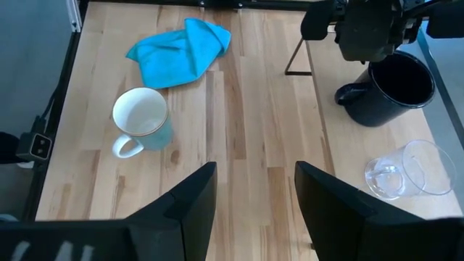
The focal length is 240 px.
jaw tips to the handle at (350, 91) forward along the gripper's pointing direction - 26.5 centimeters
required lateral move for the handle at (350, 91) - right
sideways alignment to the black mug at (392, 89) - right 25.0 centimeters
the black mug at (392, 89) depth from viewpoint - 39.0 centimeters
